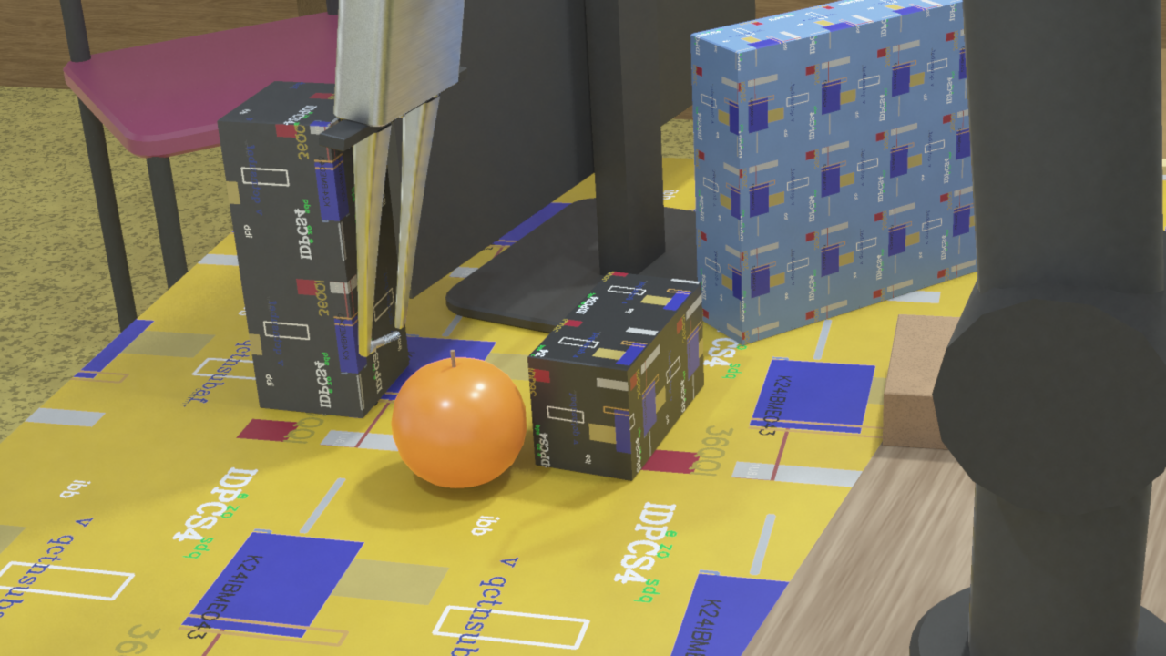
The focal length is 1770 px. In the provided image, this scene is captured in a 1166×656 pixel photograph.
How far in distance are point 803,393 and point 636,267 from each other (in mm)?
200

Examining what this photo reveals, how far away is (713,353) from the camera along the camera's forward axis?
1169 millimetres

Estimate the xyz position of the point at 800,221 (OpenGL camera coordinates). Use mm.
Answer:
(143, 70, -1163)

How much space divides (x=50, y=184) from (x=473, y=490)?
2558 millimetres

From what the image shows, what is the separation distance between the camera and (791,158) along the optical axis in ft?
3.74

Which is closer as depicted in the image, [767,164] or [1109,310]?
[1109,310]

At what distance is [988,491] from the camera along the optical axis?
0.75m

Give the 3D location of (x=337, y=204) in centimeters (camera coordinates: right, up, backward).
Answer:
(-14.5, 7.3, -105.0)

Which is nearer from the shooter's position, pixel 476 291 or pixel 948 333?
pixel 948 333

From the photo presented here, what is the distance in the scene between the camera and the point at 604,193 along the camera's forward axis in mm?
1240

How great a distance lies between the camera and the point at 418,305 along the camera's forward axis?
126.3 cm

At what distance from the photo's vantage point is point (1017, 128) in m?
0.67

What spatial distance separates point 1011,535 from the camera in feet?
2.45

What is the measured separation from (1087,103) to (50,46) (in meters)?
3.55

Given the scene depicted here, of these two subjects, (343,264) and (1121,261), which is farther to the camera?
(343,264)

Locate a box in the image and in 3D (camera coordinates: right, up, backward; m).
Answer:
(306,256), at (-0.167, 0.043, -1.072)

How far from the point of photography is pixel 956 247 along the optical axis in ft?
4.08

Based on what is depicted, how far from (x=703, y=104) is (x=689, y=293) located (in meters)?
0.14
